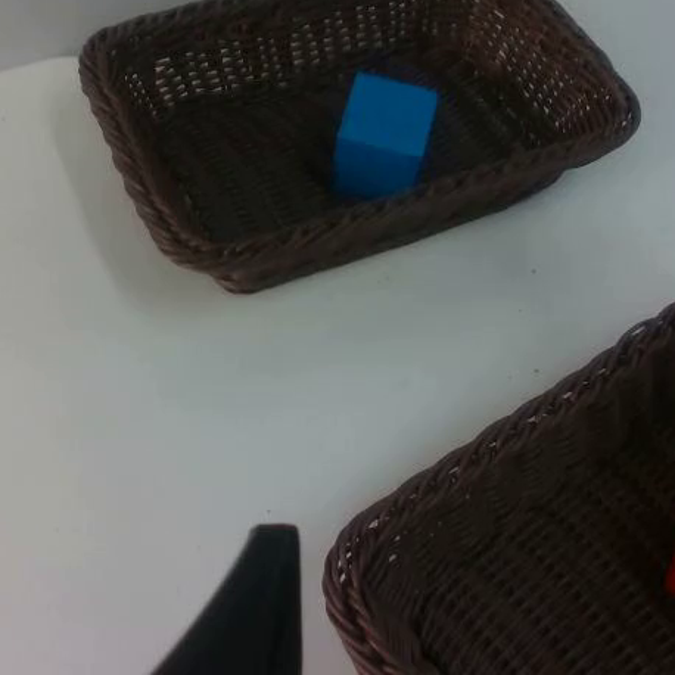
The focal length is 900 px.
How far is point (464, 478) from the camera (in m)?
0.403
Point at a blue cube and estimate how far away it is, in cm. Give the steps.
Position in the image: (388, 114)
Edge pixels: (340, 130), (423, 151)
Span in the image = sqrt((423 - 340)^2 + (151 - 130)^2) = 86 px
True span: about 4.8 cm
Depth = focal length * true span / span in the image = 900 * 4.8 / 86 = 50.2 cm
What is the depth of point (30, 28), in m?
0.594
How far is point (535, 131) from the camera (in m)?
0.580
